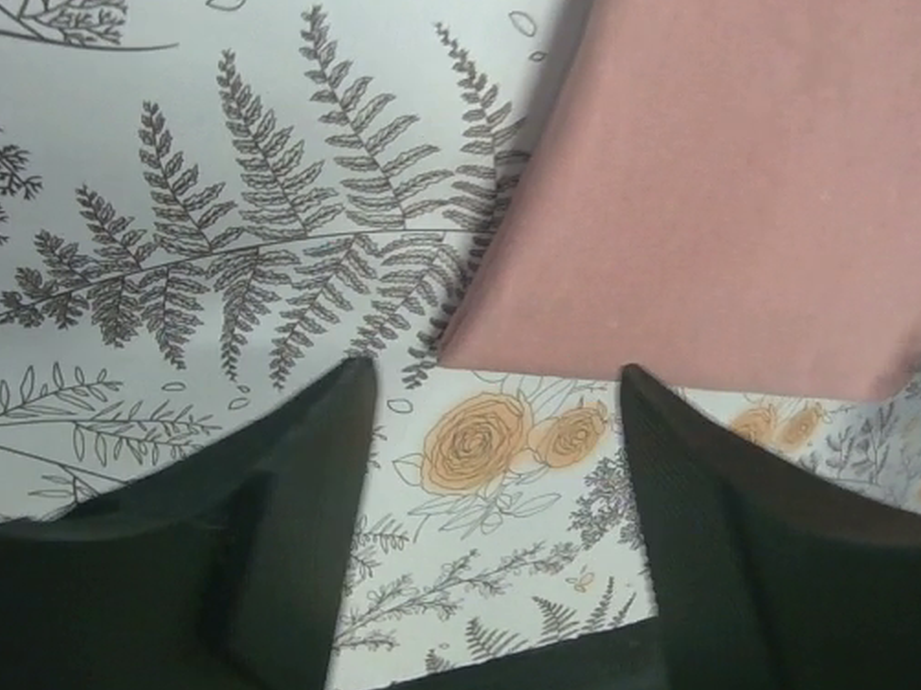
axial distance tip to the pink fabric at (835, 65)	109 millimetres
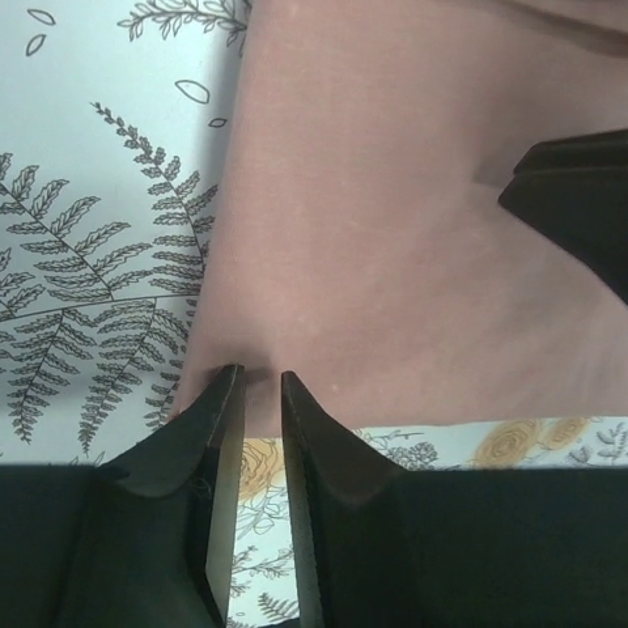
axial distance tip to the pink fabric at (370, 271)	30 millimetres
